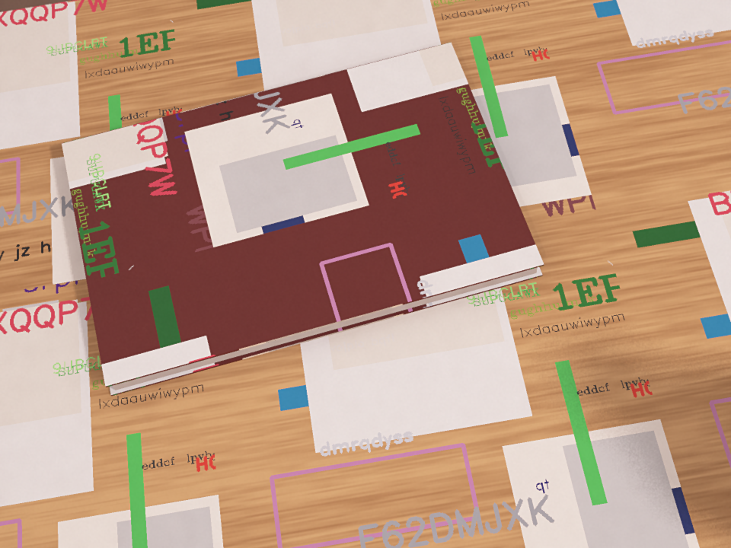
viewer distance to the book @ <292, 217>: 18.6 inches.
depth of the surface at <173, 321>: 17.8 inches.
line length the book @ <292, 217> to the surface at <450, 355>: 3.4 inches.
